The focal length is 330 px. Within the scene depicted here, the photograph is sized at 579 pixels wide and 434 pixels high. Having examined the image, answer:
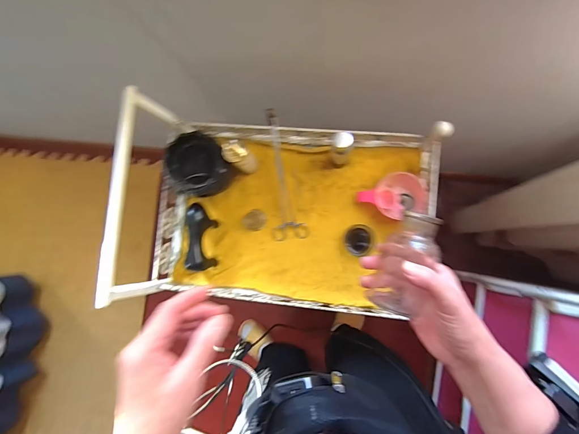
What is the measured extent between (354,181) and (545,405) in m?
0.432

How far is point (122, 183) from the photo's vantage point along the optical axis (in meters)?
0.501

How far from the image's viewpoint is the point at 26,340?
4.036ft

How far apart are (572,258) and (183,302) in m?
1.156

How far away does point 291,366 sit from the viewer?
3.580ft

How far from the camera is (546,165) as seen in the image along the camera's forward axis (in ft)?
2.579

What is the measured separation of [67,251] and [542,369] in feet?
5.244

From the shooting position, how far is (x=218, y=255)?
667 mm

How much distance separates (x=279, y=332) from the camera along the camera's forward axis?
52.71 inches

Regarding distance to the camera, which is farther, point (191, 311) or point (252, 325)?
point (252, 325)

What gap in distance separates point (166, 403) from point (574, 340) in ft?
2.425

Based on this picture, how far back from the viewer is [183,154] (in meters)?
0.597

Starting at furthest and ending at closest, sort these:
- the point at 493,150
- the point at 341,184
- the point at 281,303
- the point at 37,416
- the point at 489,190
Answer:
the point at 37,416
the point at 489,190
the point at 493,150
the point at 341,184
the point at 281,303

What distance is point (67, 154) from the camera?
4.583 feet

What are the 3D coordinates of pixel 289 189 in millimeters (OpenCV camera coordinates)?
(-1, -54, 647)

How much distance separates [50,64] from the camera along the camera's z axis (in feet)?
3.210

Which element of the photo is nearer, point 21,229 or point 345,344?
point 345,344

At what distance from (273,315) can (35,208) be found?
3.601 feet

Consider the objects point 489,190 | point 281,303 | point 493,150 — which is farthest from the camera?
point 489,190

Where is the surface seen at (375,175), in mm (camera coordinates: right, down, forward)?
(168, -81, 637)

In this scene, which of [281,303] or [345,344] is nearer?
[281,303]

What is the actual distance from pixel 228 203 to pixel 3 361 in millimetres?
1116

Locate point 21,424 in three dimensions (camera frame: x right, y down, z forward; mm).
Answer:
(-1009, 779, 1231)
